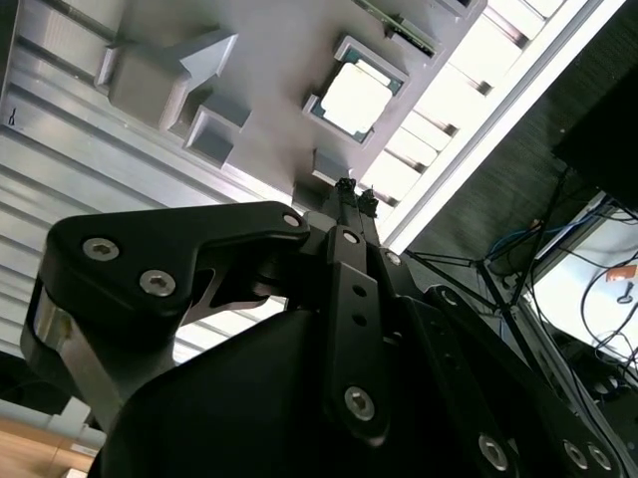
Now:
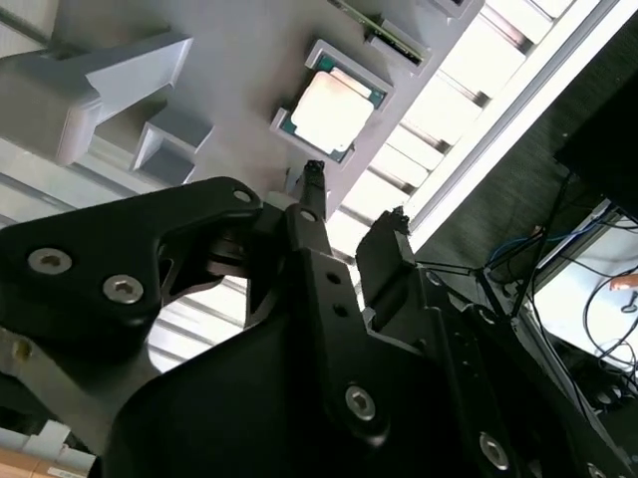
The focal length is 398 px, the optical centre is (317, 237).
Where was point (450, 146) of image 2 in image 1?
[456, 129]
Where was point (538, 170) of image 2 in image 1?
[537, 165]
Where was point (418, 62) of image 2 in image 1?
[431, 54]
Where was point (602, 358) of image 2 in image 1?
[599, 348]
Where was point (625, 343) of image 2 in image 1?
[620, 333]
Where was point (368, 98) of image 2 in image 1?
[387, 86]
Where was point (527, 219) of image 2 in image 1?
[526, 213]
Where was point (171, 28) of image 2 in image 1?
[220, 26]
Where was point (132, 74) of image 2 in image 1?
[200, 62]
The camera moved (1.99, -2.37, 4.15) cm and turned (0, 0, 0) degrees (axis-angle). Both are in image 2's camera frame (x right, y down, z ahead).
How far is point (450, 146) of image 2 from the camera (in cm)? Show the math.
Match in image 1: (456, 129)
Lens distortion: small
Without the rotation = (456, 129) rotated by (0, 0, 0) degrees = (456, 129)
Disparity in y = 129 - 146 = -17 px
Pixels from centre = 129 - 237 = -108 px
Depth = (focal length * move down - pixels from centre * move ahead) / disparity = (398 * (-2.37) - (-108) * 4.15) / (-17) = (-943.26 - (-448.2)) / (-17) = -495.06 / (-17) = 29.1 cm
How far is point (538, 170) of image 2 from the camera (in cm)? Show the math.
Match in image 1: (537, 165)
Lens distortion: small
Without the rotation = (537, 165) rotated by (0, 0, 0) degrees = (537, 165)
Disparity in y = 165 - 170 = -5 px, too small to triangulate
Estimated depth: about 119.5 cm
